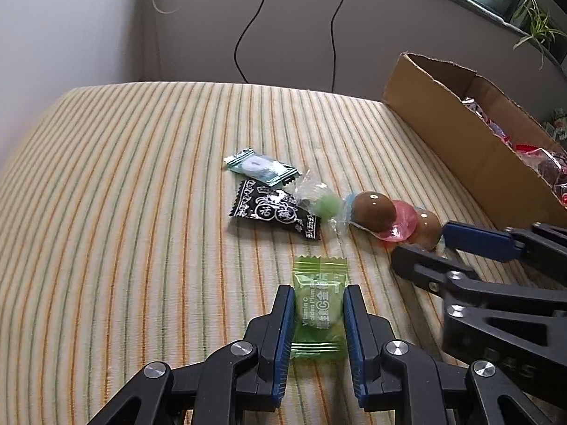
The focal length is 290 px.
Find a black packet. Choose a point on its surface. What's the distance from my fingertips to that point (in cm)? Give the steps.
Where the fingertips would meet: at (319, 295), depth: about 13.1 cm
Black packet: at (263, 203), depth: about 15.4 cm
Forward = object depth - fingertip depth = 15.4 - 13.1 = 2.3 cm
Right of the fingertips: about -3.1 cm
Down from the fingertips: about -4.4 cm
Straight-line distance = sqrt(forward^2 + right^2 + down^2) = sqrt(2.3^2 + (-3.1)^2 + (-4.4)^2) = 5.9 cm
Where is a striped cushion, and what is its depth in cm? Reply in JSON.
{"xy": [105, 258], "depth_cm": 11.4}
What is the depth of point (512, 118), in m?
0.307
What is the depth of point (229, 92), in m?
0.233
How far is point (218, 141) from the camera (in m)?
0.190
